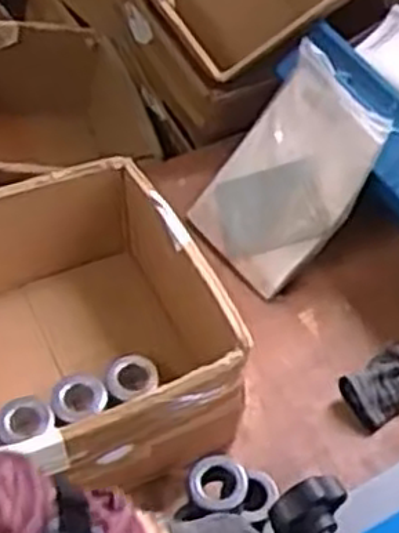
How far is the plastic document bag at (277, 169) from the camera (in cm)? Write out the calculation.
Edge pixels: (349, 93), (232, 267)
Physical span ≈ 26.4 cm
Span in pixels = √((349 - 232)² + (267 - 93)²) = 210 px
Focal length ≈ 900 px
Distance from the camera = focal length × physical span / span in pixels = 900 × 26.4 / 210 = 113.1 cm
